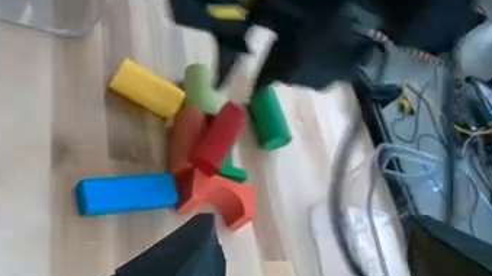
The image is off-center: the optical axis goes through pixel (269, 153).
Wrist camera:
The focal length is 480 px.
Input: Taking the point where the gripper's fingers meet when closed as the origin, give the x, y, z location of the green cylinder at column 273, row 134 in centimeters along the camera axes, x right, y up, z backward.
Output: (-1.3, 4.0, -37.1)
